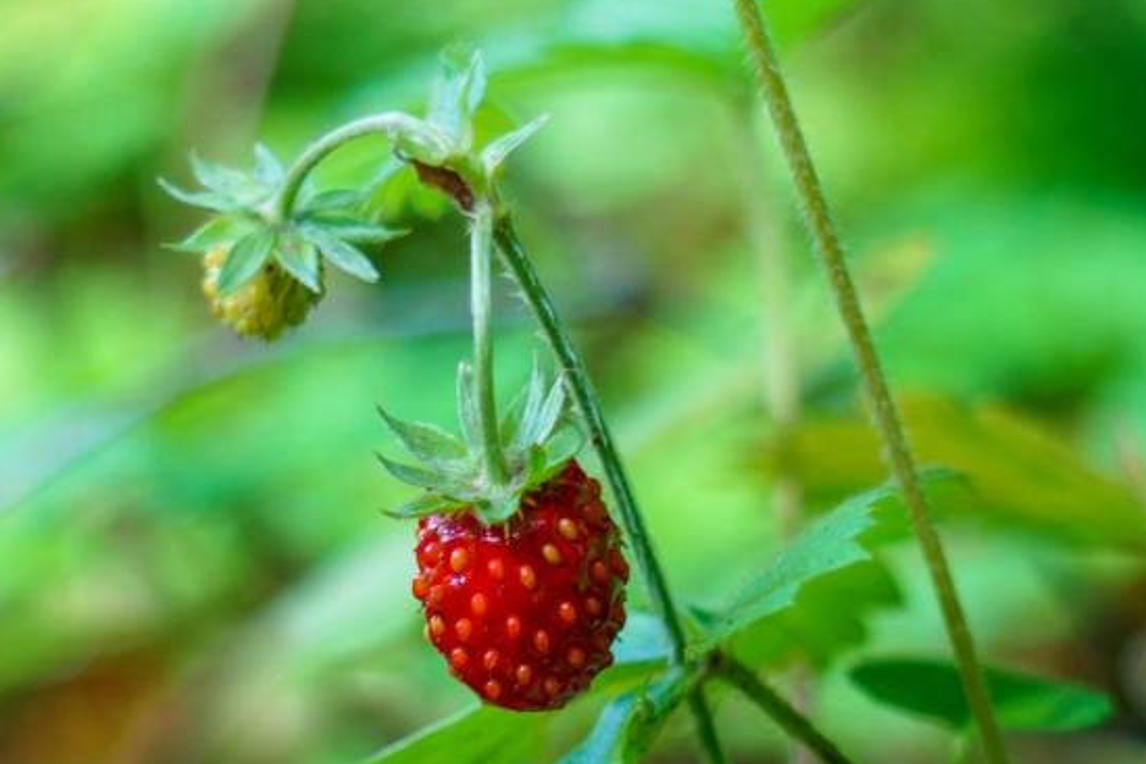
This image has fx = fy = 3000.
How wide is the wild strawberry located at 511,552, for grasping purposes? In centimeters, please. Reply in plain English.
The width across the wild strawberry located at 511,552 works out to 1.2 cm.
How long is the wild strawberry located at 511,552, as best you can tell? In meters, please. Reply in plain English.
Physically, the wild strawberry located at 511,552 is about 0.020 m in length.
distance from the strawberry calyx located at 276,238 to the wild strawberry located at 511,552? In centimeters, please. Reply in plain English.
The segment joining the strawberry calyx located at 276,238 and the wild strawberry located at 511,552 has a length of 2.3 cm.
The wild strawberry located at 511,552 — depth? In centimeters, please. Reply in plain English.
The wild strawberry located at 511,552 appears at a camera distance of 16.6 cm.
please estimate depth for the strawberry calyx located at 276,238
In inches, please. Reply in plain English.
The z-distance from the camera to the strawberry calyx located at 276,238 is 6.7 in.
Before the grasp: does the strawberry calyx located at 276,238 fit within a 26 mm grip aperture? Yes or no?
yes
